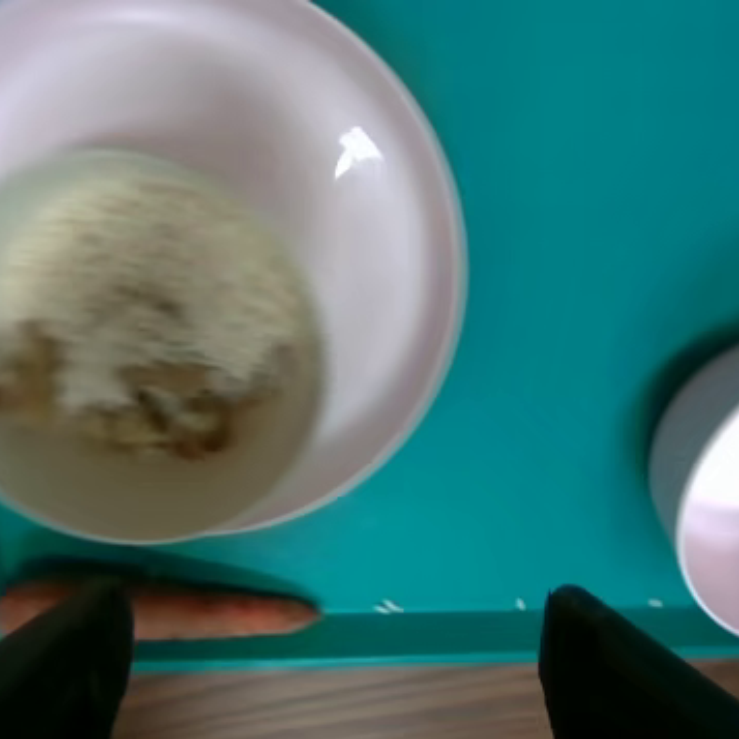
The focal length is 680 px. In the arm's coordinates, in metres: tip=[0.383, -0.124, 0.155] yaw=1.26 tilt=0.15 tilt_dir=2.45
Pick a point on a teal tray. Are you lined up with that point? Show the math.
Teal tray: pixel (694, 143)
Spot straight below the gripper: (315, 356)
Error right in the image ≈ 0.131 m
Error up in the image ≈ 0.066 m
Image right, in the arm's axes = (cos(yaw), sin(yaw)) = (cos(1.26), sin(1.26)) = (0.306, 0.952)
Image up, in the arm's axes = (-sin(yaw), cos(yaw)) = (-0.952, 0.306)
Move = error right · image right + error up · image up = 0.131 · (0.306, 0.952) + 0.066 · (-0.952, 0.306) = (-0.023, 0.145) m
Goal = tip + move = (0.383, -0.124) + (-0.023, 0.145) = (0.360, 0.021) m
Length of the move = √((-0.023)² + 0.145²) = 0.147 m
Lined up (within 0.02 m)? 0.147 ≥ 0.02, so no
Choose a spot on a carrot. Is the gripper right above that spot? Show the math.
Carrot: pixel (179, 611)
Spot straight below the gripper: (315, 356)
Error right in the image ≈ -0.052 m
Error up in the image ≈ -0.111 m
Image right, in the arm's axes = (cos(yaw), sin(yaw)) = (cos(1.26), sin(1.26)) = (0.306, 0.952)
Image up, in the arm's axes = (-sin(yaw), cos(yaw)) = (-0.952, 0.306)
Move = error right · image right + error up · image up = -0.052 · (0.306, 0.952) + (-0.111) · (-0.952, 0.306) = (0.090, -0.083) m
Goal = tip + move = (0.383, -0.124) + (0.090, -0.083) = (0.473, -0.207) m
Length of the move = √(0.090² + (-0.083)²) = 0.122 m
Lined up (within 0.02 m)? 0.122 ≥ 0.02, so no
